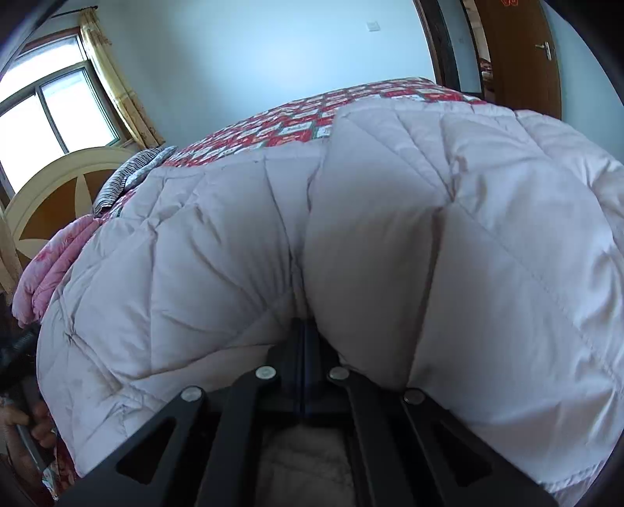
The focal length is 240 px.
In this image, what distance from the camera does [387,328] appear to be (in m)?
0.086

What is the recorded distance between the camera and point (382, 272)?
91 millimetres

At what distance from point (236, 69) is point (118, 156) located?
1164 millimetres

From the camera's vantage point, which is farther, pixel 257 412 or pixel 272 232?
pixel 272 232

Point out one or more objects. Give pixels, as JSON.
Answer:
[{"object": "pale pink quilted padded garment", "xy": [390, 233]}, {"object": "window", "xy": [54, 109]}]

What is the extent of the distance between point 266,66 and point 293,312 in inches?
82.64

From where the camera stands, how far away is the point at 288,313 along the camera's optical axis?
0.122 m

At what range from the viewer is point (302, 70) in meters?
1.425

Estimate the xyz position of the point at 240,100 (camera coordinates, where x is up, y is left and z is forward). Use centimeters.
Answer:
(142.1, 55.2, 161.2)

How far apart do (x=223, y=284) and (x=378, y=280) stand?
0.242ft

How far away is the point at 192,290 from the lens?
11.3 centimetres

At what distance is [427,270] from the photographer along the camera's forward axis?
0.267 feet

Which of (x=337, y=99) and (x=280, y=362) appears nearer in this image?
(x=280, y=362)

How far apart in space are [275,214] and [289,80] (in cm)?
200.6

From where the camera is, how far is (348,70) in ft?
4.568

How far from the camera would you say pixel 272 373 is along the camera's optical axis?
0.075 m

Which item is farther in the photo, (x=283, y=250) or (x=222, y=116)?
(x=222, y=116)

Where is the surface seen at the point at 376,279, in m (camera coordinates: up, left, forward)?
(-0.005, -0.028, 0.092)
